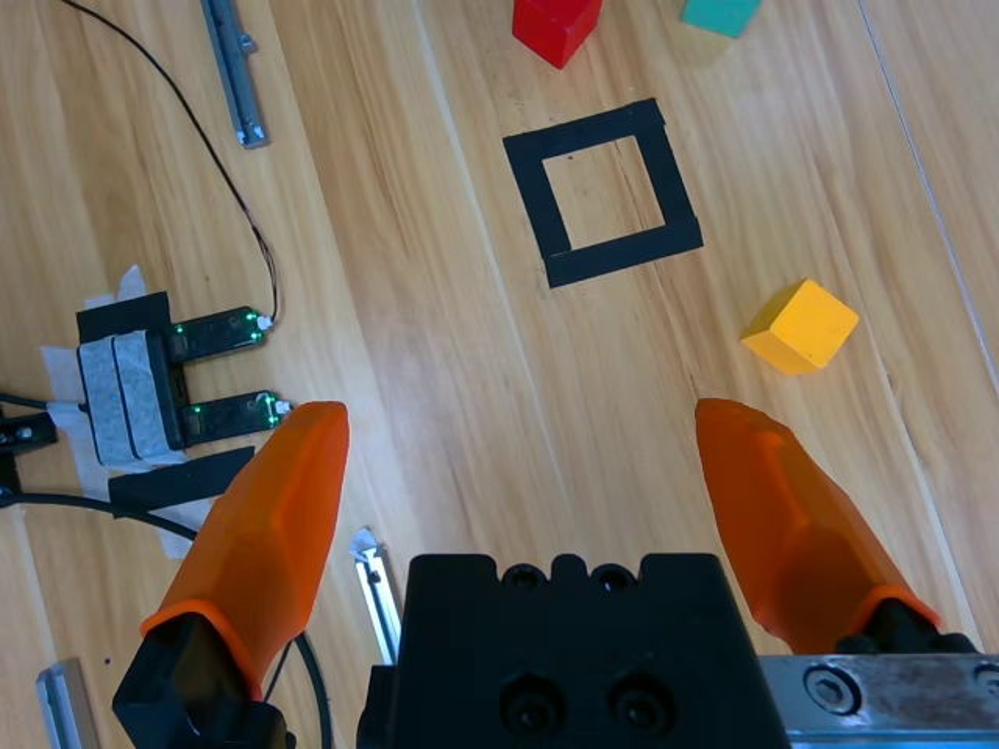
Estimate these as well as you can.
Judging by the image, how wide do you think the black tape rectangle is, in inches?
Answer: 4.0 inches
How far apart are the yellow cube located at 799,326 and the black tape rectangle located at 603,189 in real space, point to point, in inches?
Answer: 5.7 inches
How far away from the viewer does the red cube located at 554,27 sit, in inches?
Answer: 14.1 inches
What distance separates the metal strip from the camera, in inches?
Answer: 14.6 inches
